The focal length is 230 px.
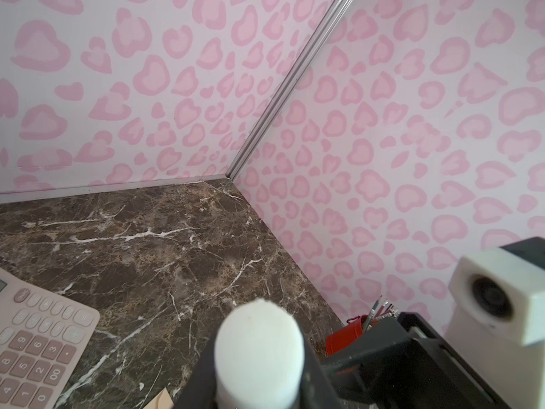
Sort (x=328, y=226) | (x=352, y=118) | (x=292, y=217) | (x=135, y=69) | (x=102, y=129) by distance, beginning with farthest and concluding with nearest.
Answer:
(x=292, y=217) > (x=328, y=226) > (x=352, y=118) > (x=102, y=129) > (x=135, y=69)

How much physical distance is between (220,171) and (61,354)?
24.98 inches

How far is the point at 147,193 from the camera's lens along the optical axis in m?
0.544

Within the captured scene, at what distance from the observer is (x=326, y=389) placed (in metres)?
0.063

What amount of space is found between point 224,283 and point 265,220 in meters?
0.366

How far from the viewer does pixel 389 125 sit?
2.067 ft

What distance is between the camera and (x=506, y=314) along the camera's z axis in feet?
0.384

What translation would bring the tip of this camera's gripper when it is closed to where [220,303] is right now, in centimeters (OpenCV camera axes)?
(-10.4, 14.5, 38.6)

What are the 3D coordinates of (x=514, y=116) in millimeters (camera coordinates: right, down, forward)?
(509, -174, 524)

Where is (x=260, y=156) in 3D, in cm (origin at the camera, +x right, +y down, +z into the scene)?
(-4.8, -16.0, 82.5)

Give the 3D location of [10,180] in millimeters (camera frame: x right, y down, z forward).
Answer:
(-449, -39, 358)

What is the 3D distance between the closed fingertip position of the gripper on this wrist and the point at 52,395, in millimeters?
333

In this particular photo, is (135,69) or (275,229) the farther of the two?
(275,229)

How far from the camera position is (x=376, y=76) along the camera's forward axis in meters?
0.625

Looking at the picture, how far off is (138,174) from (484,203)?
2.730 ft

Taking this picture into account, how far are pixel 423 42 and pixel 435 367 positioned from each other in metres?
0.671

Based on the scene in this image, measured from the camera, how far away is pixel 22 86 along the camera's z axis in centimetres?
29.6

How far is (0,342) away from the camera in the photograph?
0.781 feet

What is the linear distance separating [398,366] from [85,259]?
17.84 inches

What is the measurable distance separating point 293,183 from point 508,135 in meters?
0.512

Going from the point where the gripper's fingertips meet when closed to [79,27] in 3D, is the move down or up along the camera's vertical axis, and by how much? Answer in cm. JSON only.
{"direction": "up", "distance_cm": 28.2}

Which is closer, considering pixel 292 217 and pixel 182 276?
pixel 182 276

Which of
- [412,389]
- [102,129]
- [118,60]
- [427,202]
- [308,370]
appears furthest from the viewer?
[427,202]

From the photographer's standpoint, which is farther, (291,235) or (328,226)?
(291,235)

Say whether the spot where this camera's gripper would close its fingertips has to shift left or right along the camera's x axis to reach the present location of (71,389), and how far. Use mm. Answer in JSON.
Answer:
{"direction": "left", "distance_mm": 244}

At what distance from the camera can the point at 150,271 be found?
42.6cm

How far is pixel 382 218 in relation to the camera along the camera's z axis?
673mm
